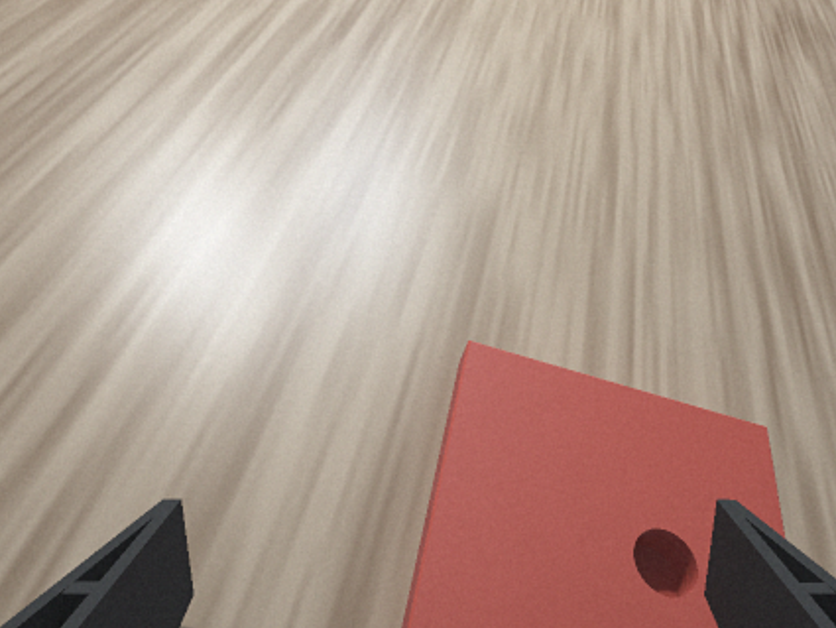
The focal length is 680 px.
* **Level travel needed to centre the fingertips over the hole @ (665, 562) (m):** 0.044
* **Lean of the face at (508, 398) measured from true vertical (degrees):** 90
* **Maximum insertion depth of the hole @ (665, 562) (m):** 0.008
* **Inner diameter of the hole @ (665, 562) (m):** 0.013
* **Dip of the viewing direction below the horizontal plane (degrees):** 49
